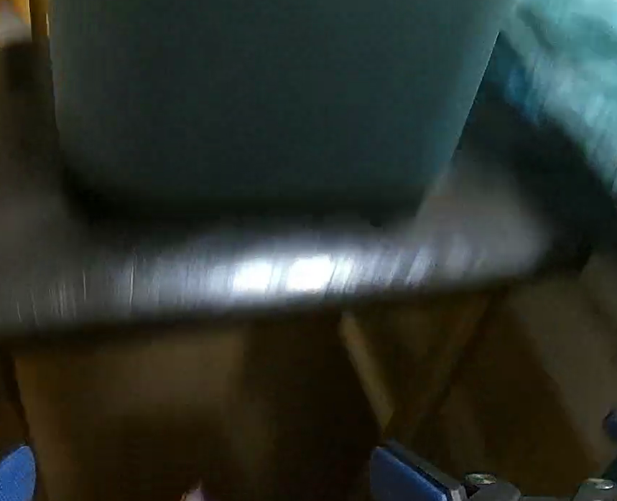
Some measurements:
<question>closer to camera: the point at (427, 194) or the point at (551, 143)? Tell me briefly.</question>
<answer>The point at (427, 194).</answer>
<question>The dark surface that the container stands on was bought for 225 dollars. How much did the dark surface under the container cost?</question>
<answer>The dark surface cost 225 dollars.</answer>
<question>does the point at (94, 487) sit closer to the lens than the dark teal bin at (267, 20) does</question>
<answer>No</answer>
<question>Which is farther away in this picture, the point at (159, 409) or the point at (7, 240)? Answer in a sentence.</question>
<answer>The point at (159, 409) is the more distant one.</answer>
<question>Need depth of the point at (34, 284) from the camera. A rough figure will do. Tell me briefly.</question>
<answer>Somewhere near 17 centimetres.</answer>
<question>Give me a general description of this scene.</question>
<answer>A large, plain container with rounded lower corners stands on a dark, glossy surface that catches a bright reflection. Below the surface is a shadowy brownish area, and a pale blue-green material is at the upper right. The photo is dim and blurry, with parts of a gripper along the bottom.</answer>
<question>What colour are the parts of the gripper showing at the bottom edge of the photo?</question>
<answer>The gripper parts at the bottom edge are mostly blue.</answer>
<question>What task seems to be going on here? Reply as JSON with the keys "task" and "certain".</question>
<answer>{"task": "unclear; the gripper is near a piece of furniture with a container on it", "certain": false}</answer>
